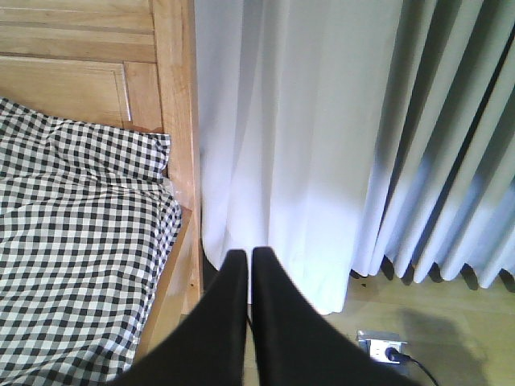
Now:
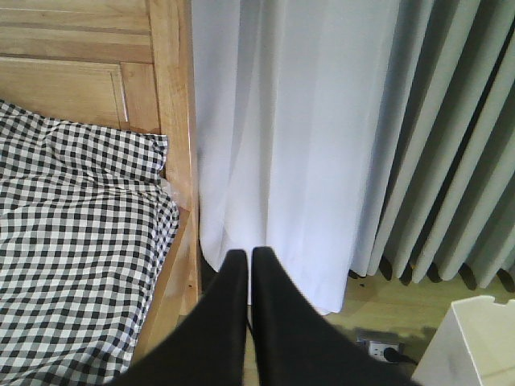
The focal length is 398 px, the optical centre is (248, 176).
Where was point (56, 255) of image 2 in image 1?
[60, 253]
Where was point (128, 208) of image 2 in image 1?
[131, 207]
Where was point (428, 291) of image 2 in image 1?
[429, 291]
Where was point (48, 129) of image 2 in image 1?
[52, 128]
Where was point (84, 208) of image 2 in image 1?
[87, 207]
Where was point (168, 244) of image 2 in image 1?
[170, 243]
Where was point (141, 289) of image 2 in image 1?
[143, 287]
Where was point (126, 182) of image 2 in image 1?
[129, 181]
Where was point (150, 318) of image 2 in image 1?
[153, 317]
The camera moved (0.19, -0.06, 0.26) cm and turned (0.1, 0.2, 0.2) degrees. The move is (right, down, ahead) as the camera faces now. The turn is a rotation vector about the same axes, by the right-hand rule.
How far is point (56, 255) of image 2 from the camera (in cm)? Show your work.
Same point in image 1: (60, 253)
Lens distortion: small
Without the rotation = (60, 253) rotated by (-0.1, -0.2, -0.2) degrees = (59, 255)
Disparity in x = 59 - 56 = 3 px, too small to triangulate
Depth by eye ≈ 64.9 cm
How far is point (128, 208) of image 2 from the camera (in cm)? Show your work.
Same point in image 1: (131, 207)
Lens distortion: small
Without the rotation = (131, 207) rotated by (-0.1, -0.2, -0.2) degrees = (130, 208)
Disparity in x = 130 - 128 = 2 px, too small to triangulate
Depth by eye ≈ 71.9 cm
